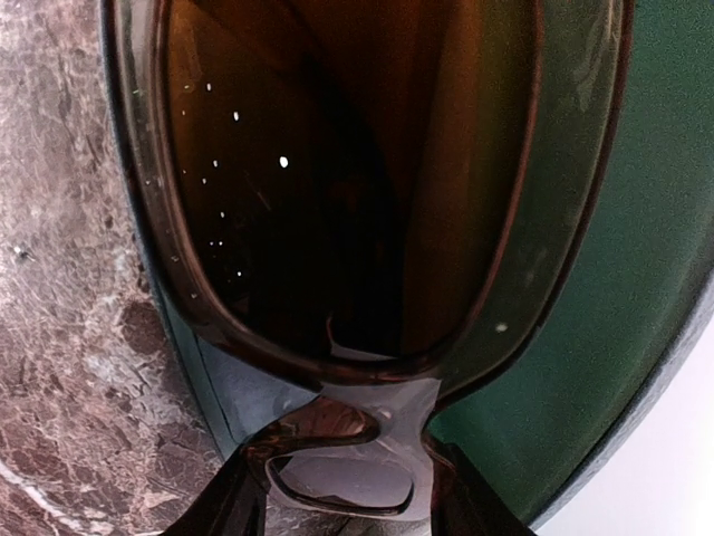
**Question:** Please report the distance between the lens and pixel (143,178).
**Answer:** Depth: 6.4 cm.

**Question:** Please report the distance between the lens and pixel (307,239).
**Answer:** Depth: 7.6 cm.

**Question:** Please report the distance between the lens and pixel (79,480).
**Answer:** Depth: 9.7 cm.

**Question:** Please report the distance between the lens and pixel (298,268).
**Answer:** Depth: 7.8 cm.

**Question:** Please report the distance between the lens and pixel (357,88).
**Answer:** Depth: 6.5 cm.

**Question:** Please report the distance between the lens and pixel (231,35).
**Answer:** Depth: 5.6 cm.

